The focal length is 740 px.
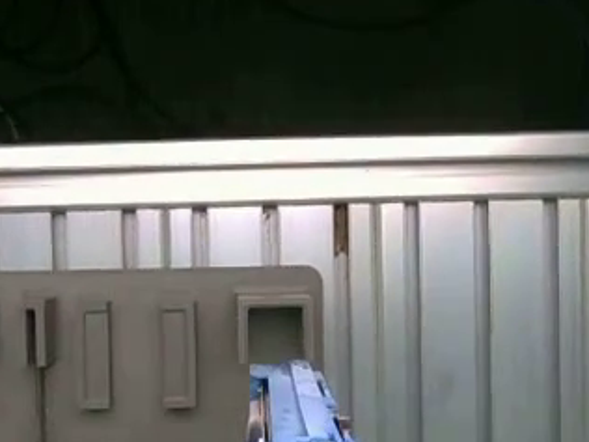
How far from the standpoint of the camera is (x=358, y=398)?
41.7 centimetres

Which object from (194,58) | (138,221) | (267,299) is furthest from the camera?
(194,58)

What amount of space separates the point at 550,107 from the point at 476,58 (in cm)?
15.0

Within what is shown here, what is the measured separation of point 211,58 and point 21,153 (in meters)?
0.853

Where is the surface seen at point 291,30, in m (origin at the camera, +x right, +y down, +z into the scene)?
(-0.006, -0.313, 1.235)

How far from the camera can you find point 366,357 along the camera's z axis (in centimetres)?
41.8

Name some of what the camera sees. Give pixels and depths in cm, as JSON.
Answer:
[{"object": "ribbed aluminium desk", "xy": [584, 411], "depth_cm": 42.6}, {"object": "grey slotted holder plate", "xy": [122, 411], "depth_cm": 39.9}]

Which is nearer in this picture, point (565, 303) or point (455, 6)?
point (565, 303)

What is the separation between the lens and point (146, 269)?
15.94 inches

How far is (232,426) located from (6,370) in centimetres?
12.8

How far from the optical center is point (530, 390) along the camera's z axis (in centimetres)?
42.4

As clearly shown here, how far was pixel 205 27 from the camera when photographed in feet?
4.024

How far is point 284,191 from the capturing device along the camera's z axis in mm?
417

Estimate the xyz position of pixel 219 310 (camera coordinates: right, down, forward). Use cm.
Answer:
(-4.2, 4.9, 40.4)

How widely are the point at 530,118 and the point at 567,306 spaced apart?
90.2 cm

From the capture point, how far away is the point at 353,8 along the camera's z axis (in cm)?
124.1

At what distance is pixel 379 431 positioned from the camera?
0.418 m

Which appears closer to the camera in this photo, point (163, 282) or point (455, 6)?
point (163, 282)
